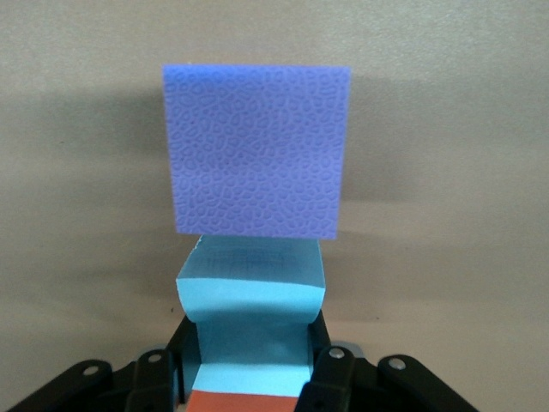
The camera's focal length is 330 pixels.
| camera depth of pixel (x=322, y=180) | 11.2 centimetres. |
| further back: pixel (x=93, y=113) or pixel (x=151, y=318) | Pixel (x=151, y=318). |
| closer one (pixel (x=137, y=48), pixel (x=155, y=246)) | Pixel (x=137, y=48). |
